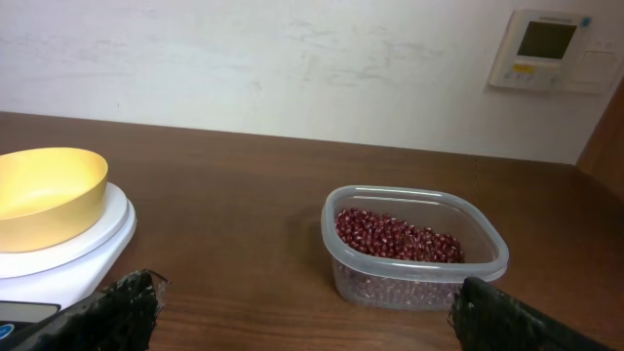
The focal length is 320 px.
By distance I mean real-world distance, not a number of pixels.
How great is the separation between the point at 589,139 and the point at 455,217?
49.8 cm

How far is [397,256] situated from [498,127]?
461 mm

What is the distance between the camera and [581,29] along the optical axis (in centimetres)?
51.9

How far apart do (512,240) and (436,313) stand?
18.4 cm

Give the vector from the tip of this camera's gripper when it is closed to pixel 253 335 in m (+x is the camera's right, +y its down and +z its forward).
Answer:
(-0.046, 0.099, 0.166)

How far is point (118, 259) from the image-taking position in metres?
0.32

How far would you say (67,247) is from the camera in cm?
27.4

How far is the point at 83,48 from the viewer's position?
0.55 m

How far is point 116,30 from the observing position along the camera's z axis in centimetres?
53.5

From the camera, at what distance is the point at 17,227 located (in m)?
0.24

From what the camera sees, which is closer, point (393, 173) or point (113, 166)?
point (113, 166)

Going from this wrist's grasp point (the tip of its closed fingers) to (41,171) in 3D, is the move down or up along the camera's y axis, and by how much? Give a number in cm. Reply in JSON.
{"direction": "up", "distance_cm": 3.9}

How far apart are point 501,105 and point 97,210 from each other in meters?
0.65

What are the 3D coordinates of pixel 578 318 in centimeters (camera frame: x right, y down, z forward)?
(26.4, 14.1, 30.8)

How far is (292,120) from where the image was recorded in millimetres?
608

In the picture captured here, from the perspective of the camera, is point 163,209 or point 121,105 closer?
point 163,209

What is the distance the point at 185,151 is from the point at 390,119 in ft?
1.24

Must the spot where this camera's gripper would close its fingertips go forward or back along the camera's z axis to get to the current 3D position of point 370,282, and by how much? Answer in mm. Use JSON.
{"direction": "forward", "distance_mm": 175}

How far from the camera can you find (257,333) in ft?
0.86

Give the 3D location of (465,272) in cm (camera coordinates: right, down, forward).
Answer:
(12.2, 7.6, 24.6)

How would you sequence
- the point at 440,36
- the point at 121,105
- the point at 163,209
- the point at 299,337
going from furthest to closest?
the point at 121,105, the point at 440,36, the point at 163,209, the point at 299,337

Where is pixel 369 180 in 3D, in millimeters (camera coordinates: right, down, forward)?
(95, 9, 504)

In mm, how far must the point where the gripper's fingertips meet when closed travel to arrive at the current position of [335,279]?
220

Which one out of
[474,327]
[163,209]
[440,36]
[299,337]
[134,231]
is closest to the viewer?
[474,327]

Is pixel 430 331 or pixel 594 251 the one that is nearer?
pixel 430 331

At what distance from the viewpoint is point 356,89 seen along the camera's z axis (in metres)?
0.58

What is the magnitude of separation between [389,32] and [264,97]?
245mm
